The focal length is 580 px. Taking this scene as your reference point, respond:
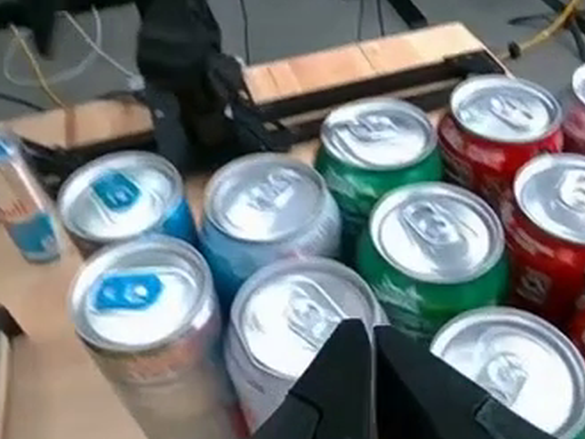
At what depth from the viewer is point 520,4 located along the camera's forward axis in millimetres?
2537

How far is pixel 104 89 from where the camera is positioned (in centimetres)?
230.8

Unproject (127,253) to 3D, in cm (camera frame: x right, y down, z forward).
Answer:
(-6.2, 1.3, 22.3)

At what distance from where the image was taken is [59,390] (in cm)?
33.8

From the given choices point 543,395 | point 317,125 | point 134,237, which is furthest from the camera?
point 317,125

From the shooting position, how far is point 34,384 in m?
0.34

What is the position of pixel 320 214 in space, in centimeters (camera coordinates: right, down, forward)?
(1.3, -0.2, 25.3)

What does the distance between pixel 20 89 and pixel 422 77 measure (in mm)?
2067

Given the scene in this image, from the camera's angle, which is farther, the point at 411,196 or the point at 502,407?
the point at 411,196

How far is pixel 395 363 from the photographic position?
0.08 meters

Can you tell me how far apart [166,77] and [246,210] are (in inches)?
14.81

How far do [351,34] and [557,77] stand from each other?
84.7 centimetres

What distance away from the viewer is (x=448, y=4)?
8.419ft

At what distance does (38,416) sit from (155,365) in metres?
0.17

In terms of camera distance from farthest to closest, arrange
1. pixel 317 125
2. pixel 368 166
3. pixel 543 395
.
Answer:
pixel 317 125, pixel 368 166, pixel 543 395

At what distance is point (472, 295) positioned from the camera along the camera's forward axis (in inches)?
8.69

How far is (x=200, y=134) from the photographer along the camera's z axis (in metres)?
0.66

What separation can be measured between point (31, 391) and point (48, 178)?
36.2 cm

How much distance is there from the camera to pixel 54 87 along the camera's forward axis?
2355 mm

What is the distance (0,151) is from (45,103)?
1927 mm

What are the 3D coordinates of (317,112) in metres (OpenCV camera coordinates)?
(0.033, -0.134, 0.732)

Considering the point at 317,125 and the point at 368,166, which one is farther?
the point at 317,125

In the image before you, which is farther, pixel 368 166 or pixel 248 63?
pixel 248 63
